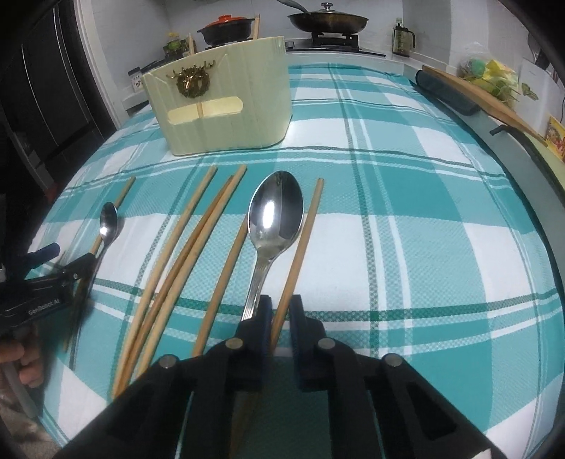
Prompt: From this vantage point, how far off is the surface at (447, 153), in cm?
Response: Approximately 19.7 cm.

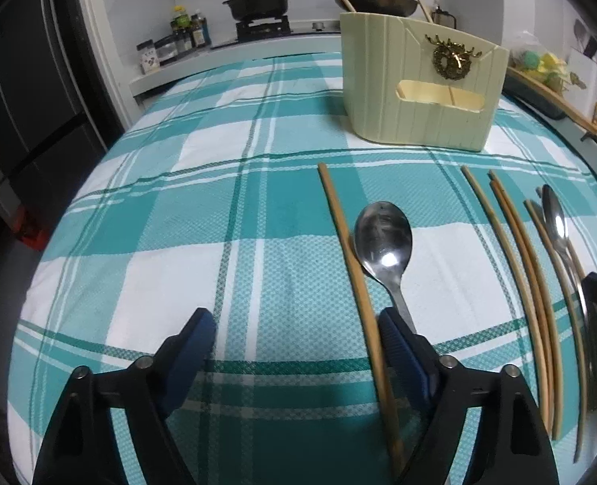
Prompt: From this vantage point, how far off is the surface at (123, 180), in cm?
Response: Approximately 22.5 cm.

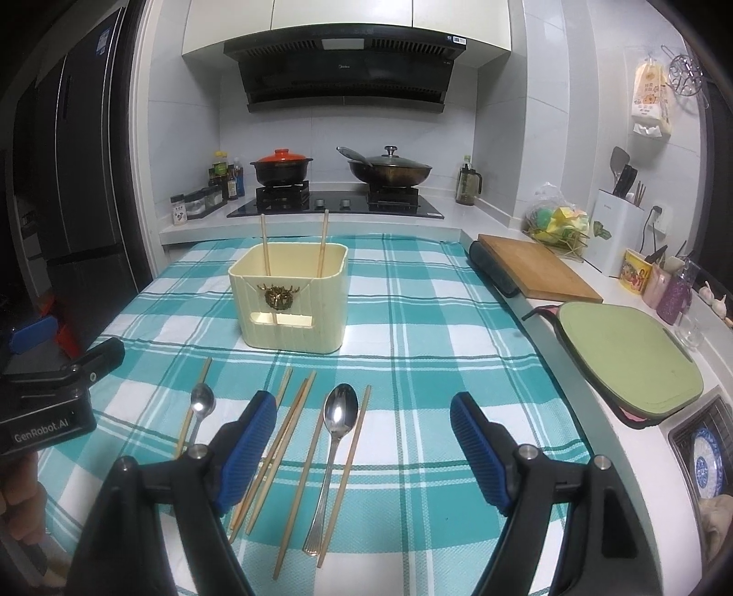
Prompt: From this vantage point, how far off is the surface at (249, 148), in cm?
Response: Approximately 112.5 cm.

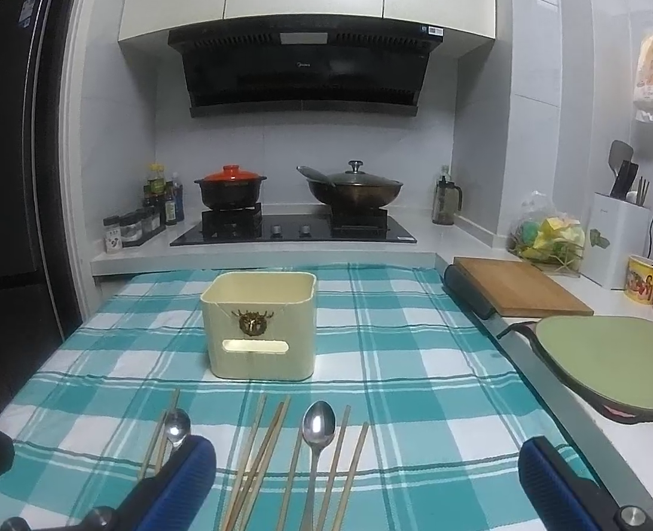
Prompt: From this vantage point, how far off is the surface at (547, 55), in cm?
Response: Approximately 88.0 cm.

